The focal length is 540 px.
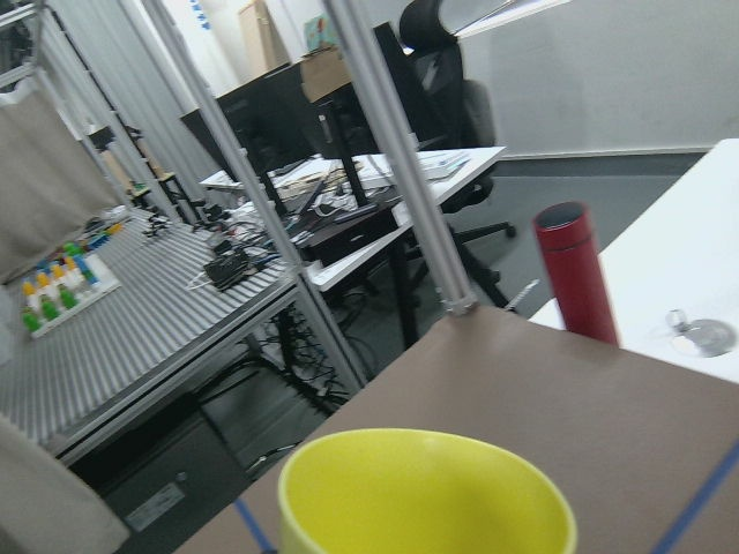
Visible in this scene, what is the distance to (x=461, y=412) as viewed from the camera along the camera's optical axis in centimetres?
58.7

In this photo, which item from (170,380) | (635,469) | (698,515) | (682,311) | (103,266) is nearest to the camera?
(698,515)

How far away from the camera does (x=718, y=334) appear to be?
57.5 centimetres

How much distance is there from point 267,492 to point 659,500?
0.40 metres

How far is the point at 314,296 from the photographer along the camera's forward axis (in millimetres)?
1174

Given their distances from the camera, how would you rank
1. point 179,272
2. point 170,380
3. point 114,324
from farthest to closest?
point 179,272 → point 114,324 → point 170,380

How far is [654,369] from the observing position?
53.7cm

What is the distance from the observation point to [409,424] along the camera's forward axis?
1.978ft

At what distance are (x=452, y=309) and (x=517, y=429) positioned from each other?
0.776 ft

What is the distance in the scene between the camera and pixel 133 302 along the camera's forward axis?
1.38 m

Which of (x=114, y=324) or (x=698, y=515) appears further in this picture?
(x=114, y=324)

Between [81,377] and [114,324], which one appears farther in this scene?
[114,324]

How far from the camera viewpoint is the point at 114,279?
1.57 metres

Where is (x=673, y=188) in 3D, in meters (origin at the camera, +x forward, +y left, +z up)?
(0.883, -0.502, 0.150)

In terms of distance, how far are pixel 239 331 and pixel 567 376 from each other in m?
0.70

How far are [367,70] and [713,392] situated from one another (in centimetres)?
49.6

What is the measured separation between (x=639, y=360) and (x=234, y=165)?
78.3cm

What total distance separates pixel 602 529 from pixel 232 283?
0.95 m

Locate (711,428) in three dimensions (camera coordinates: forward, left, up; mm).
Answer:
(458, -294, -128)

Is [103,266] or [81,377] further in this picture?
[103,266]

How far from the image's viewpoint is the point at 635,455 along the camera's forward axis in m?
0.47

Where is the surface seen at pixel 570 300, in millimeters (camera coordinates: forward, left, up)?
(606, -228, -24)

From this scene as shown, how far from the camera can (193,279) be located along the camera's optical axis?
4.373 ft
